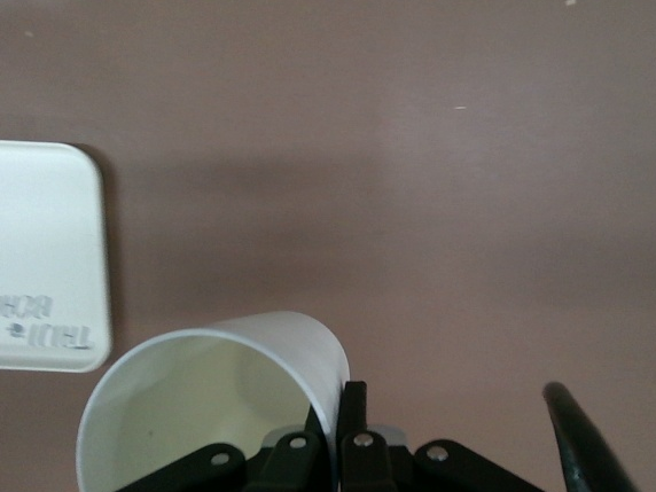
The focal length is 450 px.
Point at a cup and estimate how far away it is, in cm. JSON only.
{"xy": [233, 381], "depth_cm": 18.8}
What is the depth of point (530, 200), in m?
0.40
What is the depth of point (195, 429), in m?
0.17
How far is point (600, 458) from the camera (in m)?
0.11
